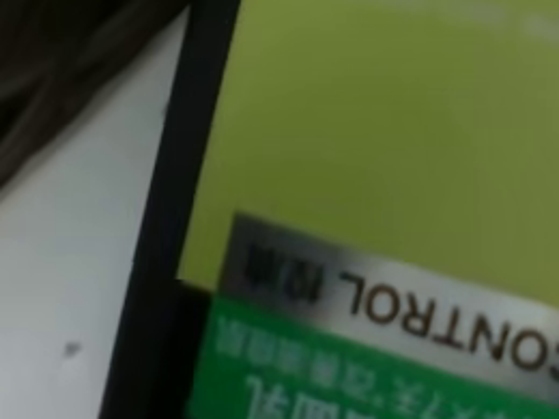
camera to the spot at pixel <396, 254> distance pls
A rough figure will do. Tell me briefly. Maybe 106 mm.
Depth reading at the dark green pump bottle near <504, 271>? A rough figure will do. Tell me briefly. Depth: 104 mm.
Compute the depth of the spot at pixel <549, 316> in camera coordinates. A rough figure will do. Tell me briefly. About 103 mm from the camera.
